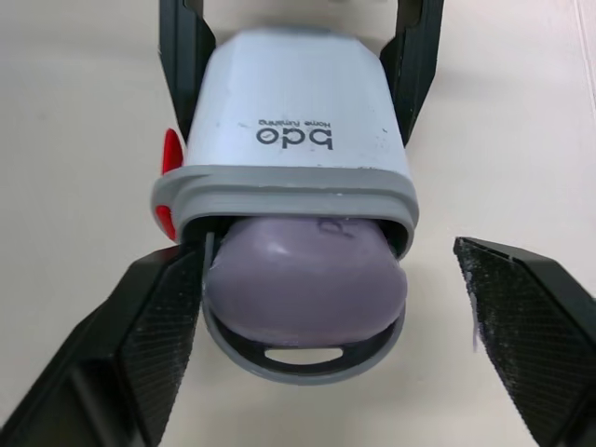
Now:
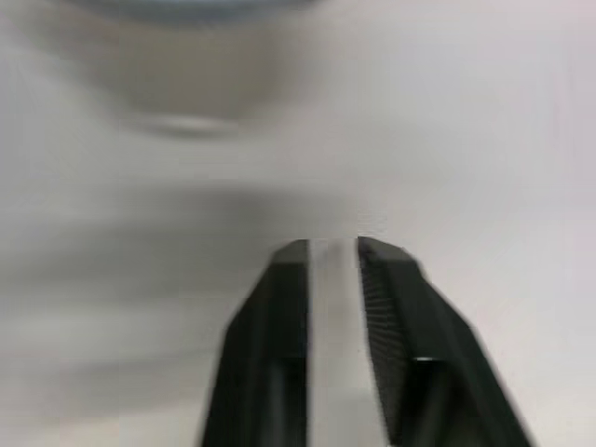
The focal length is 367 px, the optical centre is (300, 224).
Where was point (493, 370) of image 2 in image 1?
on the gripper
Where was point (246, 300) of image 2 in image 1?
on the gripper
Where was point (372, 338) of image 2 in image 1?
on the gripper
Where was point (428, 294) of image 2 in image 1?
on the gripper
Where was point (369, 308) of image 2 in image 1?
on the gripper
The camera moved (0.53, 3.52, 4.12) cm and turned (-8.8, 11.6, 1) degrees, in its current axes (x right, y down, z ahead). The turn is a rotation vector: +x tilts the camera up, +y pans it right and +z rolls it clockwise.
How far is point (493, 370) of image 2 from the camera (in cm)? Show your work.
Match in image 1: it moves with the camera, so can't triangulate
Depth ≈ 6.4 cm
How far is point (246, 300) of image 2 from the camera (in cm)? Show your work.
Match in image 1: it moves with the camera, so can't triangulate
Depth ≈ 7.2 cm
